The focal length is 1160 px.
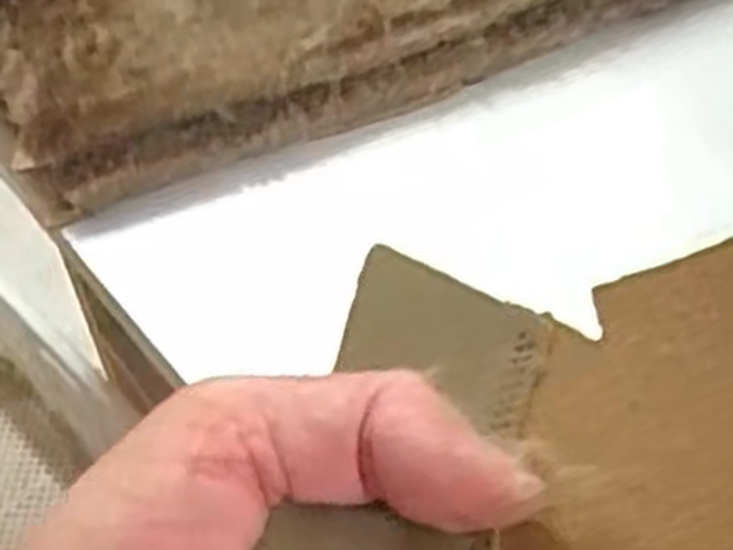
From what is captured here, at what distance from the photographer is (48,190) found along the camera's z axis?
17.82 inches

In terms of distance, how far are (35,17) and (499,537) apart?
0.363 metres

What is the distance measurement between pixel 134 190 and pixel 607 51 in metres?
0.214

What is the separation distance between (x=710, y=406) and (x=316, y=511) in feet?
0.217

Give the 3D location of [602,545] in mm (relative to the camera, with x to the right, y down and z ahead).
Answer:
(37, 42, 180)

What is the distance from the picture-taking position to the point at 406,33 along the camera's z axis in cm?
47.7

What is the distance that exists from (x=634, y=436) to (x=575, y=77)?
336 mm

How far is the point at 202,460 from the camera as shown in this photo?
183 millimetres

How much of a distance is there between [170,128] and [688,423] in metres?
0.308

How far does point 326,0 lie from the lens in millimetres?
489

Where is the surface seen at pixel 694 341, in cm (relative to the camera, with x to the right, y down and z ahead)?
(5.4, 1.1, 19.2)

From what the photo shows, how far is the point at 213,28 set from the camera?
480 mm

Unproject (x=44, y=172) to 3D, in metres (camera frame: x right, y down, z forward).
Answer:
(-0.126, -0.040, 0.452)

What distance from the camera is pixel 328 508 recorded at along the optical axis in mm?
191

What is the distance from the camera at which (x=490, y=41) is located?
19.19 inches

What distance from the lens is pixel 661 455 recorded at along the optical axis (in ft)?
0.606

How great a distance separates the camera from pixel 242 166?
465 mm
